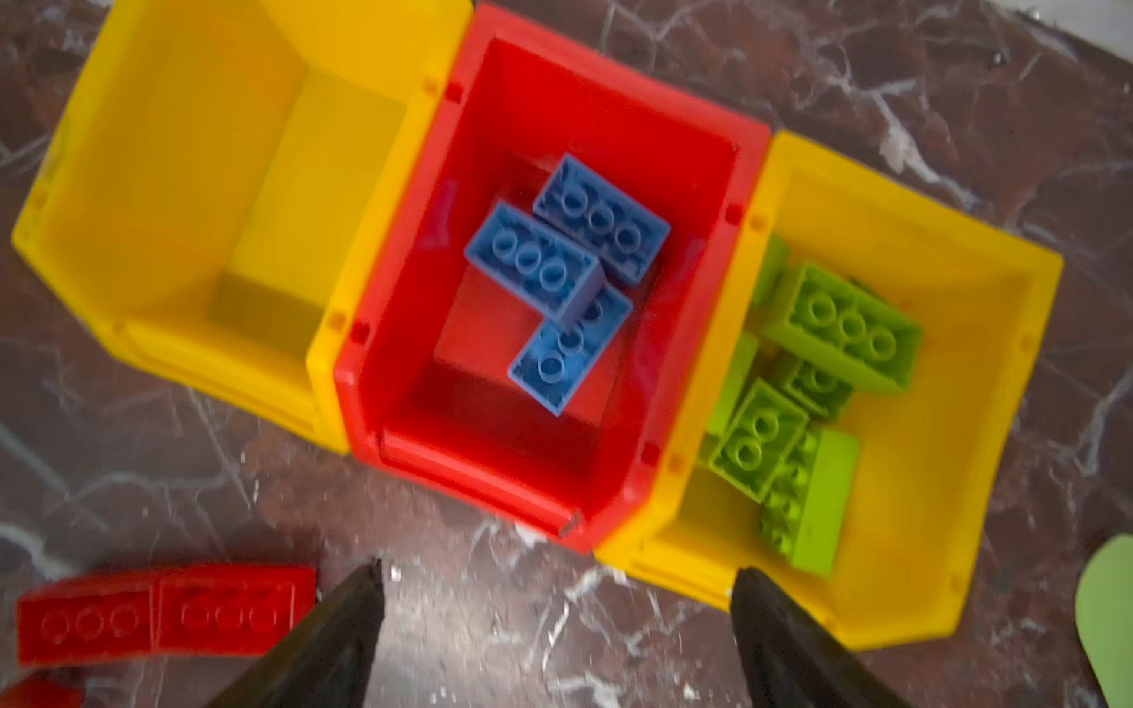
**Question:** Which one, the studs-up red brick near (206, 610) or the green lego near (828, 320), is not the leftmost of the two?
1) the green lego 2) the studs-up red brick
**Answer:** 1)

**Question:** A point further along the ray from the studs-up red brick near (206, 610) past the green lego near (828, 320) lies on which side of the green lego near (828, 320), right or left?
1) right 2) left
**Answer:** 1)

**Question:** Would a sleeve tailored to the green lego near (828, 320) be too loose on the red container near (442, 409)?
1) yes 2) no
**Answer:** 2)

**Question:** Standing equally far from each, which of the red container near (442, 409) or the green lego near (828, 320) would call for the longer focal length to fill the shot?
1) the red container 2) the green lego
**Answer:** 2)

